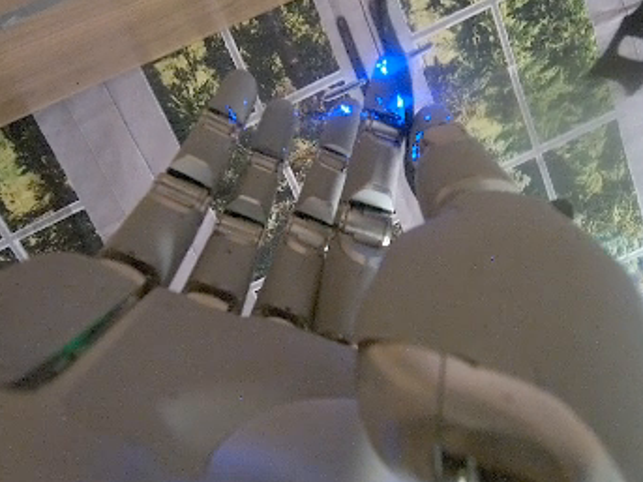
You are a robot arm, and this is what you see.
depth at the spot at pixel (546, 62): 21.1 inches
nearer of the spot at pixel (90, 49) and the spot at pixel (212, 44): the spot at pixel (90, 49)
dist the spot at pixel (212, 44) to the spot at pixel (598, 42): 19.9 inches
the spot at pixel (343, 6) distance from lens: 20.1 inches
point-to-point distance the spot at pixel (343, 6)–the spot at pixel (546, 62): 10.9 inches
the spot at pixel (102, 94) camera range: 21.0 inches
measured depth of the spot at pixel (598, 42): 20.9 inches
